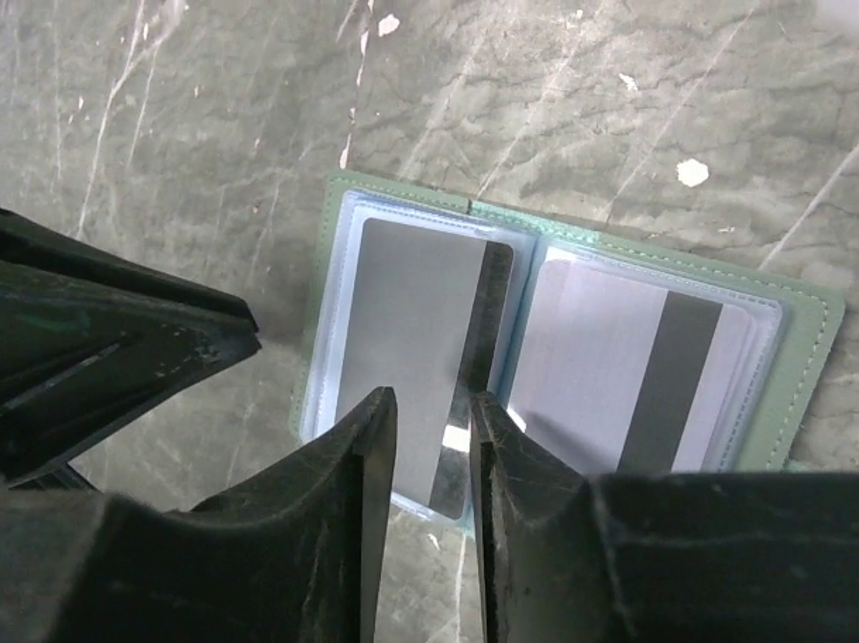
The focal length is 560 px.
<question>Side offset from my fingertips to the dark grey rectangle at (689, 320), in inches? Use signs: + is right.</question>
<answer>+2.5</answer>
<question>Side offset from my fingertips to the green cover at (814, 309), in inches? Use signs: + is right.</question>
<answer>+3.4</answer>
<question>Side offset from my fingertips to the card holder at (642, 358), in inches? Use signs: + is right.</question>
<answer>+2.1</answer>
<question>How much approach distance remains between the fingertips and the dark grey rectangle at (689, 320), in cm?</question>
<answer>1.1</answer>
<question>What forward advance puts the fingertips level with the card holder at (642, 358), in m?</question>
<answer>0.007</answer>
